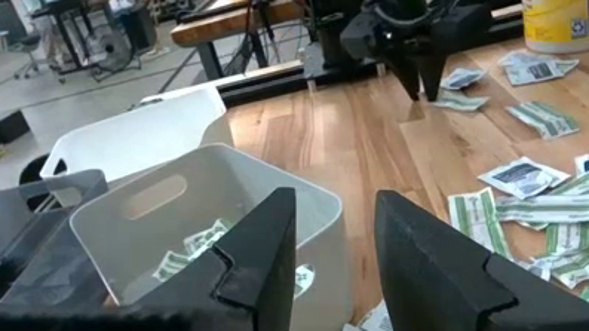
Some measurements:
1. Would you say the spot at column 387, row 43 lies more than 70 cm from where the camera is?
no
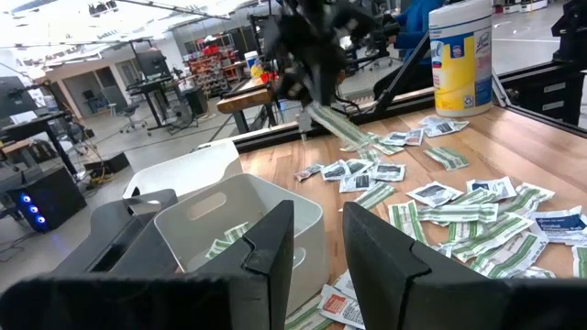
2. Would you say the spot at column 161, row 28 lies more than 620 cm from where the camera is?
no
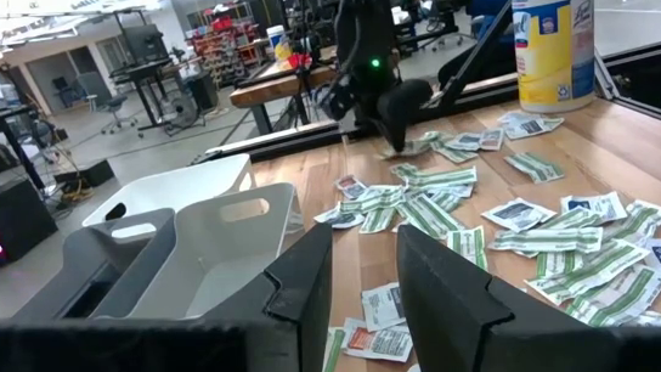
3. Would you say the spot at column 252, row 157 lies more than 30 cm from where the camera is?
yes
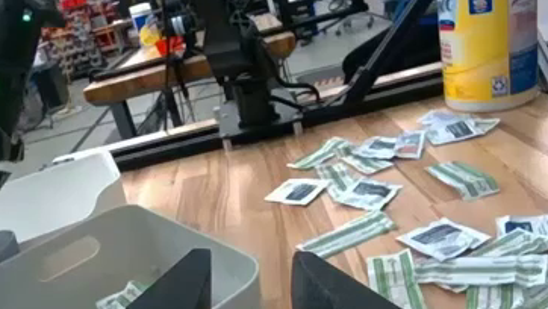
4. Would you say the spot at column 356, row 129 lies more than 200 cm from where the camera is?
no
